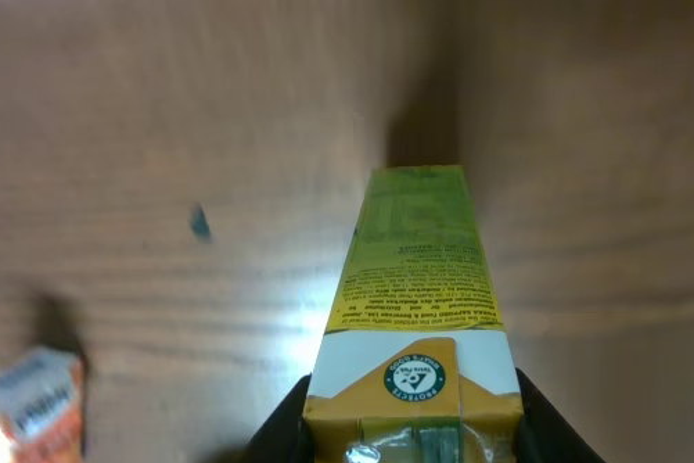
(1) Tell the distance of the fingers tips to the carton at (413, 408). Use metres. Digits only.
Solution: 0.024
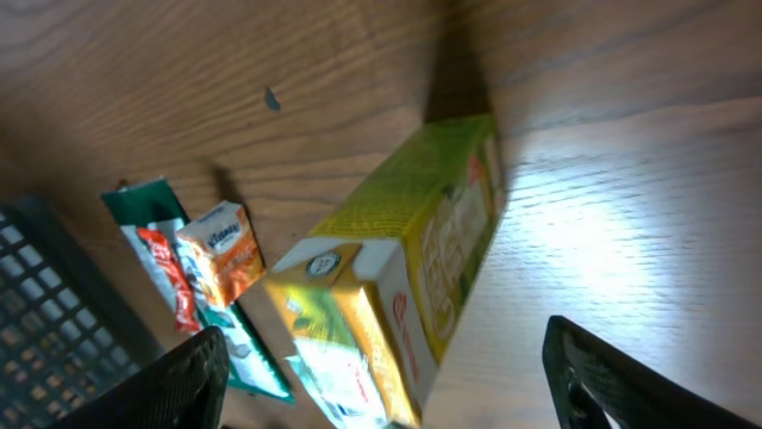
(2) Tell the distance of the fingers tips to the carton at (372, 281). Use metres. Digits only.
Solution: 0.018
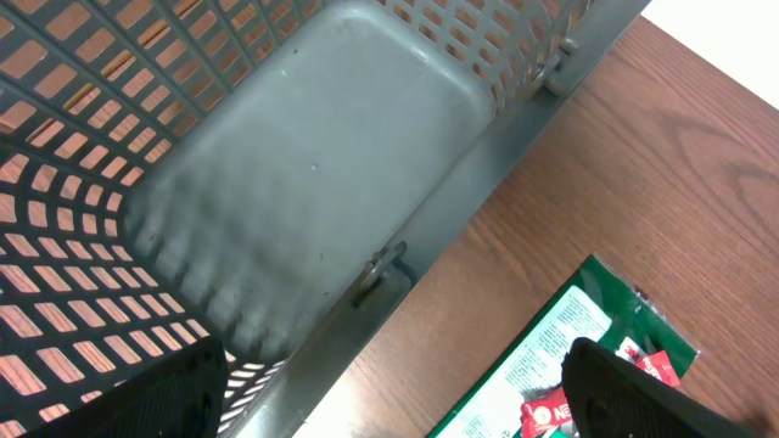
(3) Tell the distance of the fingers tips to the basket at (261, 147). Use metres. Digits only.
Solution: 0.375
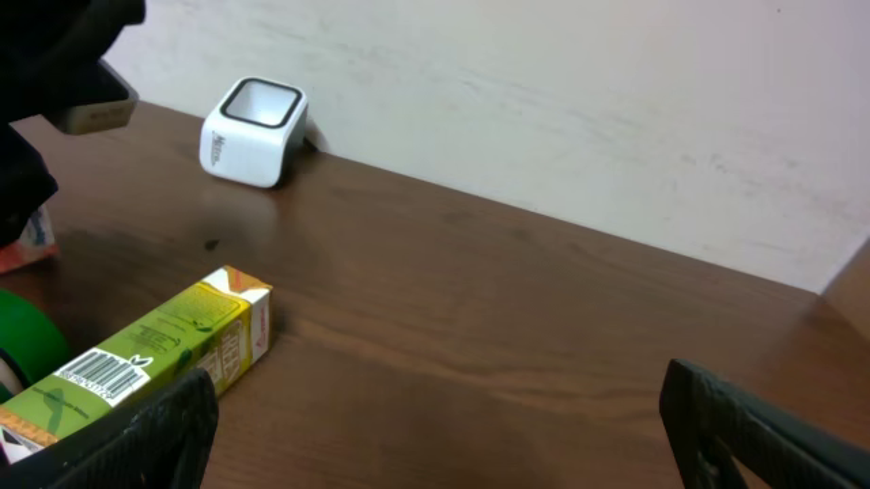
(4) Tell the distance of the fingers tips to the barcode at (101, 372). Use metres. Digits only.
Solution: 0.181
